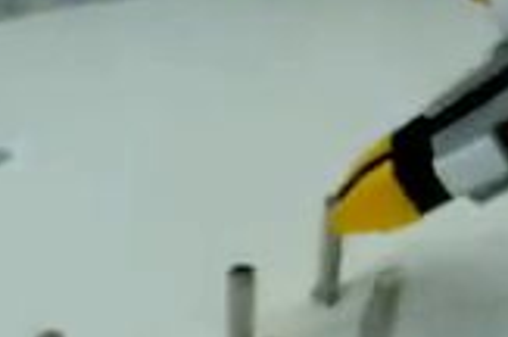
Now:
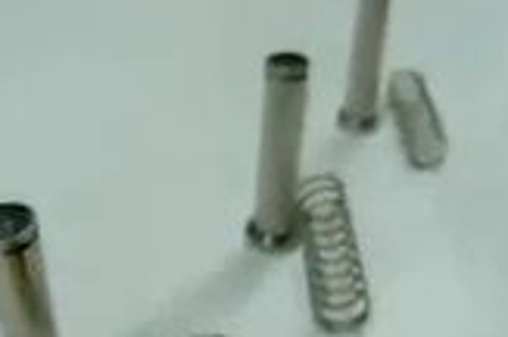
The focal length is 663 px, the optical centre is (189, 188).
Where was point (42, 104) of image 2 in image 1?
[134, 257]
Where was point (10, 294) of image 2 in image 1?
out of view
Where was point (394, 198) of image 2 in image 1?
out of view
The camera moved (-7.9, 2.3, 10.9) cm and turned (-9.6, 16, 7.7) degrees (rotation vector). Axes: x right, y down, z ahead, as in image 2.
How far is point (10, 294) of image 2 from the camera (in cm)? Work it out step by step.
Match in image 1: out of view, so can't triangulate
Estimated depth ≈ 11.6 cm
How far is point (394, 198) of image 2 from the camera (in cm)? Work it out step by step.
Match in image 1: out of view, so can't triangulate
Estimated depth ≈ 21.5 cm
